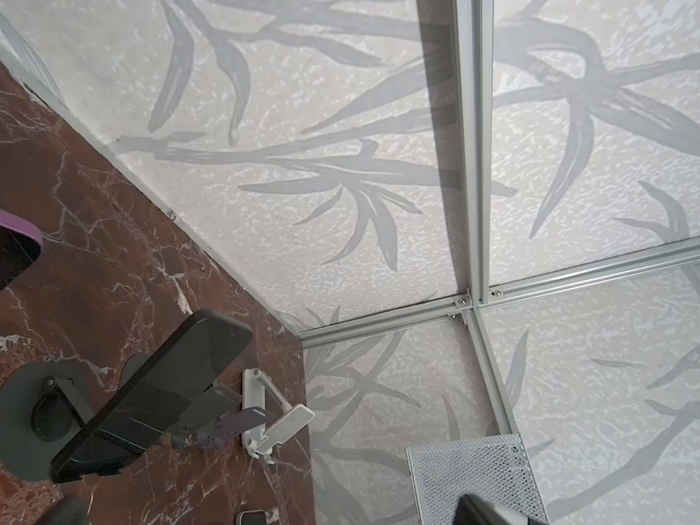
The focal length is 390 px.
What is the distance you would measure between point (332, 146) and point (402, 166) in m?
0.108

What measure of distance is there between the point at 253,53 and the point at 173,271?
252 mm

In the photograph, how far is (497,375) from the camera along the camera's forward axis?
79.4 cm

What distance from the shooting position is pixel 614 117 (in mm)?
570

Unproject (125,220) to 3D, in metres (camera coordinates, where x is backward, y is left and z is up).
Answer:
(-0.407, 0.252, 0.044)

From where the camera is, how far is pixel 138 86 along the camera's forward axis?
39.4 cm

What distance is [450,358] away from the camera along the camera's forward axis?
85.7cm

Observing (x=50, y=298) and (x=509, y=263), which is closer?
(x=50, y=298)

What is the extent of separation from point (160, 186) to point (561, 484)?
0.780 metres

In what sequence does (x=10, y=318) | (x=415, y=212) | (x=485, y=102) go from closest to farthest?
(x=10, y=318), (x=485, y=102), (x=415, y=212)

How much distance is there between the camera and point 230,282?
0.619m

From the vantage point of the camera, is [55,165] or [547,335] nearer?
[55,165]

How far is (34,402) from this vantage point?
25.3 cm

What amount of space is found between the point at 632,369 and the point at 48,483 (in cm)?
87.6

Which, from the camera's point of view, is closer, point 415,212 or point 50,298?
point 50,298

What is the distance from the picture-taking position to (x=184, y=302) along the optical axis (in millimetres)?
478

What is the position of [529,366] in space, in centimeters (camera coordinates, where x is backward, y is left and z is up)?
(-81.6, -32.7, -18.8)

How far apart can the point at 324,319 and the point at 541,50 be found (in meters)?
0.594

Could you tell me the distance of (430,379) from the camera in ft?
2.774

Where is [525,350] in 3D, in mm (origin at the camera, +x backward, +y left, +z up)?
(-830, -324, -162)

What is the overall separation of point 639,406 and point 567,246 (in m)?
0.271

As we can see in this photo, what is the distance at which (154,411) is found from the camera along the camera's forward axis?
9.63 inches

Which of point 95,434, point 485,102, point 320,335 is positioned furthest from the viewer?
point 320,335
